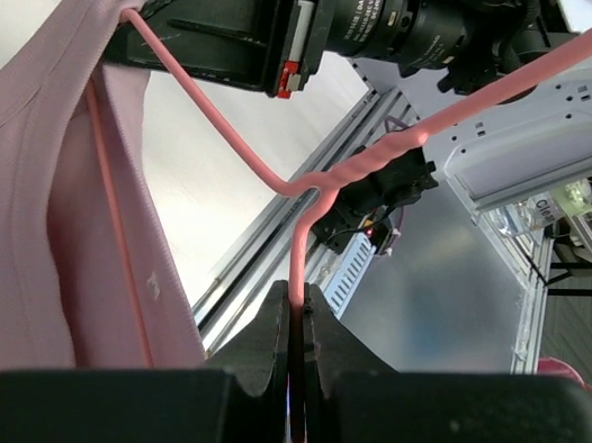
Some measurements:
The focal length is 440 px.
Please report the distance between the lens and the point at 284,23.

21.9 centimeters

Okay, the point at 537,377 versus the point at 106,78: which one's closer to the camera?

the point at 537,377

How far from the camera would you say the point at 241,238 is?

50.8 centimeters

